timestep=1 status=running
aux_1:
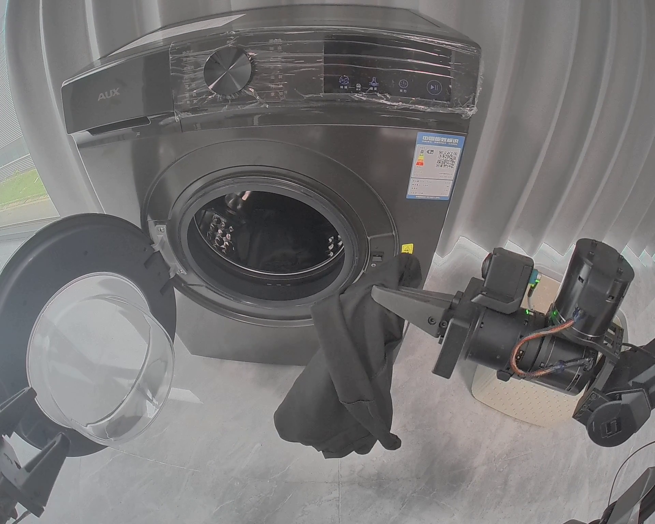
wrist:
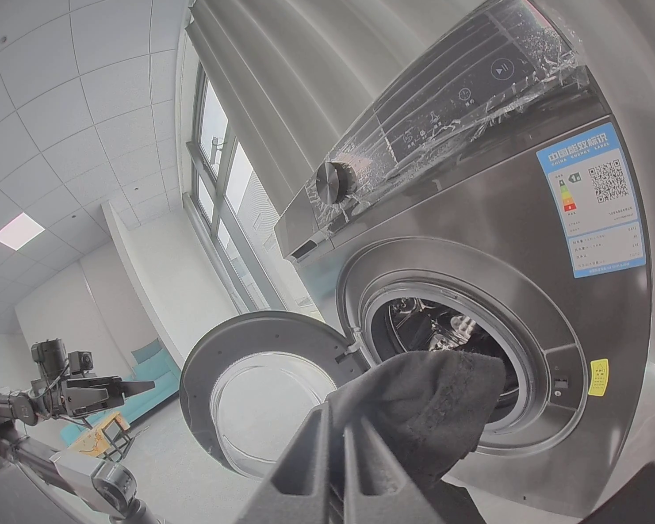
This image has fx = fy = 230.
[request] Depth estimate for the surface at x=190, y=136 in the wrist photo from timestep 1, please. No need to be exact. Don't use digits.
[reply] two hundred forty-nine centimetres
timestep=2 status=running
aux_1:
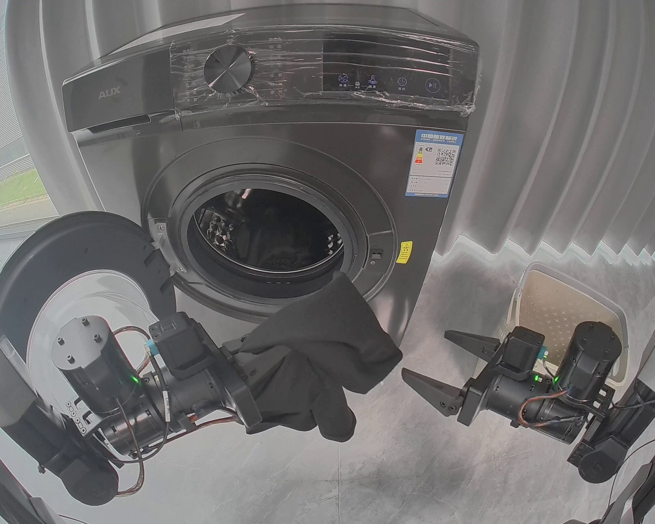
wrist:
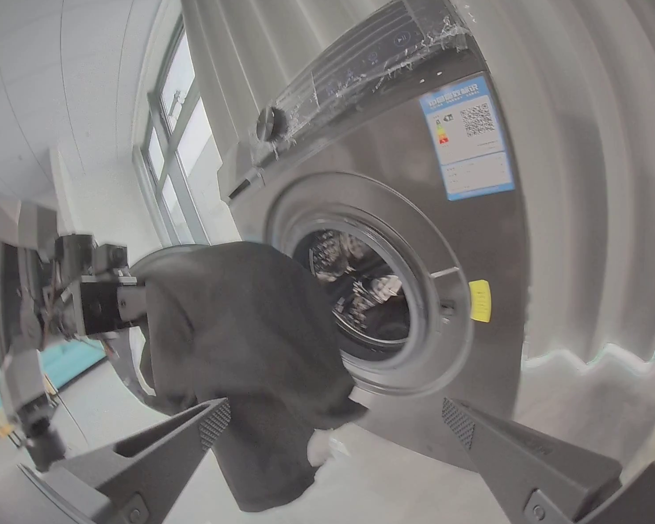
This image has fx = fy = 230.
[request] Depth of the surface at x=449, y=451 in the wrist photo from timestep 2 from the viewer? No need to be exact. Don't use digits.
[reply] thirty-five centimetres
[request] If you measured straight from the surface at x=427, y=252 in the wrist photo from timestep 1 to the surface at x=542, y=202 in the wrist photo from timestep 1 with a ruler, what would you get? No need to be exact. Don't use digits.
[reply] fourteen centimetres
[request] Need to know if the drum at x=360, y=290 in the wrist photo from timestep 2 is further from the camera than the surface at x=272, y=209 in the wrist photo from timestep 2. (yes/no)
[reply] yes
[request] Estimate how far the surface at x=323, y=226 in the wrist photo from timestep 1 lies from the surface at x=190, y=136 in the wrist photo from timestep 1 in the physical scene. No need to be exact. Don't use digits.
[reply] three hundred fourteen centimetres
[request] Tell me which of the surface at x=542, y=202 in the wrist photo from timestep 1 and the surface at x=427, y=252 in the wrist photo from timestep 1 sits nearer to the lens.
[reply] the surface at x=542, y=202 in the wrist photo from timestep 1
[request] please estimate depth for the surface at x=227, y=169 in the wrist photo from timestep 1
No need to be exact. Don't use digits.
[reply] two hundred twenty-four centimetres
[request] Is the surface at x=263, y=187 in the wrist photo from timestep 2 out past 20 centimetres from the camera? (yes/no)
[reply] yes
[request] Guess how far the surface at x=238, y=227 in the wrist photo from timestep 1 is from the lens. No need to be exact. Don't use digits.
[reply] two hundred seventy-three centimetres
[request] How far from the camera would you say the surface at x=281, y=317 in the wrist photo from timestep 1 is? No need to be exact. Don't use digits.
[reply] forty-six centimetres
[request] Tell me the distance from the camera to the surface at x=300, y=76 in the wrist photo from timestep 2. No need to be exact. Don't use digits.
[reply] twenty-eight centimetres
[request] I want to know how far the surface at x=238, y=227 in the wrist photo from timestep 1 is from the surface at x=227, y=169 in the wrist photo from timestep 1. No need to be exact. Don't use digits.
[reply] seventy-four centimetres
